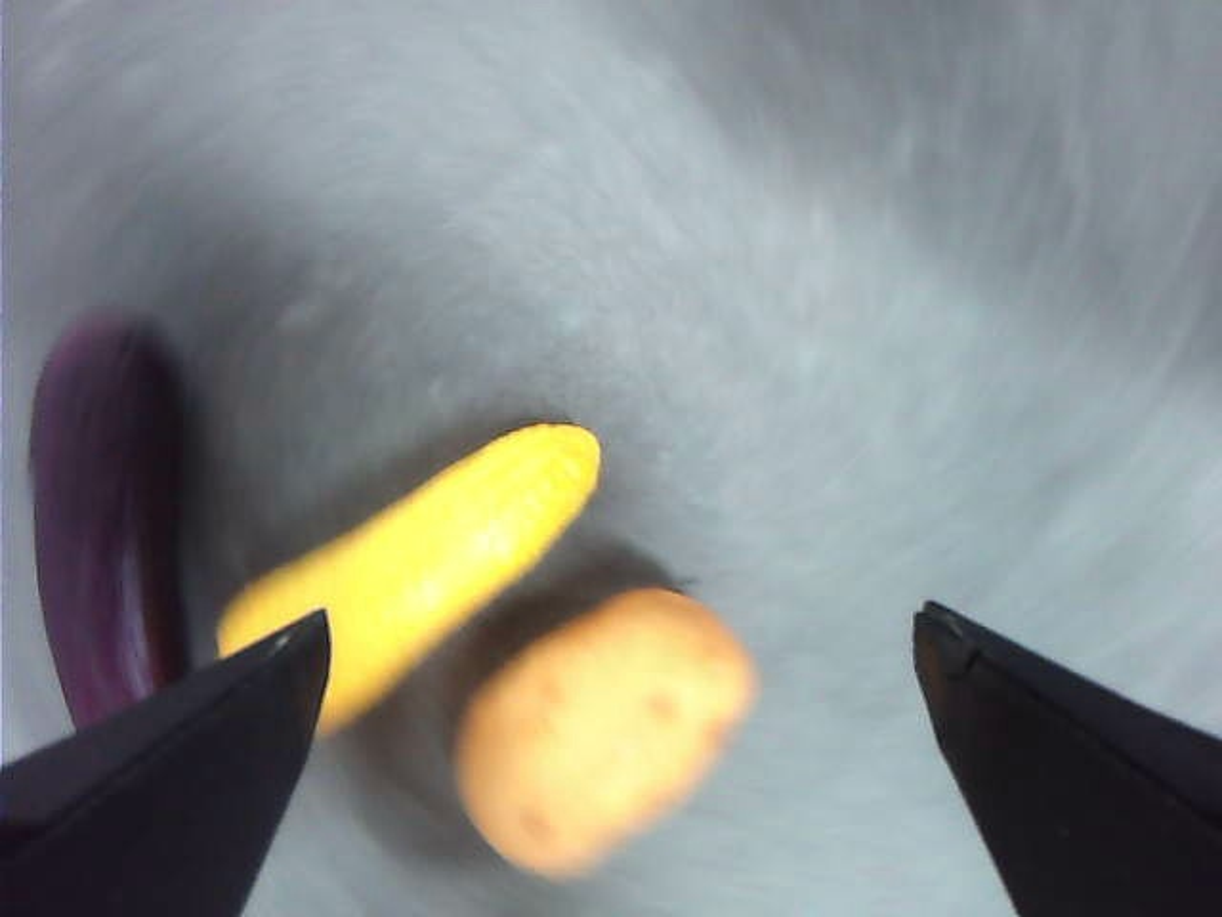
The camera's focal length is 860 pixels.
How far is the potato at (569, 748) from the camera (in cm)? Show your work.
Real span ≈ 9.4 cm
Edges: (471, 821), (729, 631)
Apparent span = √((729 − 471)² + (821 − 631)²) = 320 px
Distance = focal length × real span / apparent span = 860 × 9.4 / 320 = 25.3 cm
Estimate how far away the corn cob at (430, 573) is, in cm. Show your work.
Real span ≈ 4.4 cm
Edges: (380, 512), (467, 619)
Apparent span = √((467 − 380)² + (619 − 512)²) = 138 px
Distance = focal length × real span / apparent span = 860 × 4.4 / 138 = 27.4 cm
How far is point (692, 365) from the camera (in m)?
0.324
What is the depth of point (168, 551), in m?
0.277
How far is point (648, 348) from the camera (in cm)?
32.5
